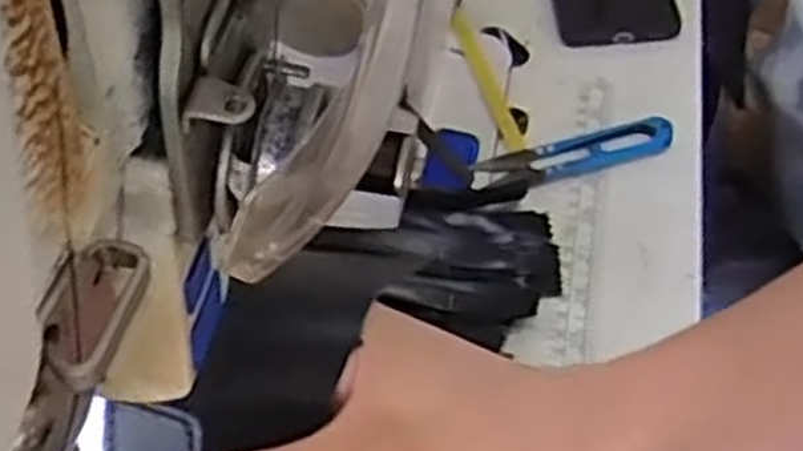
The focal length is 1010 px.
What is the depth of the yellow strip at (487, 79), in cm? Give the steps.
Edges: (455, 10), (518, 150)
Real size ≈ 9.3 cm
Size in pixels = √((518 − 455)² + (150 − 10)²) = 154 px
Distance = focal length × real size / size in pixels = 1010 × 9.3 / 154 = 61.0 cm
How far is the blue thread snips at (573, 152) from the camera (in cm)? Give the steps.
Edges: (474, 174), (671, 123)
Real size ≈ 11.4 cm
Size in pixels = √((671 − 474)² + (174 − 123)²) = 203 px
Distance = focal length × real size / size in pixels = 1010 × 11.4 / 203 = 56.7 cm
